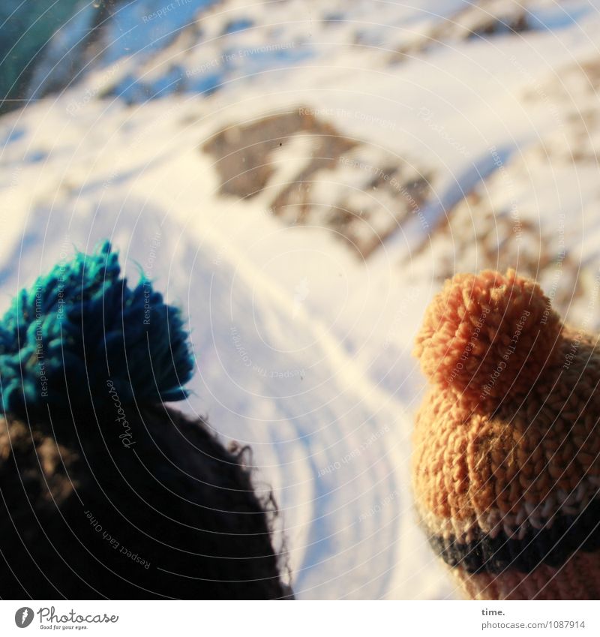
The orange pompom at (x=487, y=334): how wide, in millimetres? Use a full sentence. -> The estimated width of the orange pompom at (x=487, y=334) is 80 mm.
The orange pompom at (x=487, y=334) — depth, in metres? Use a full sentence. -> The orange pompom at (x=487, y=334) appears at a camera distance of 0.530 m.
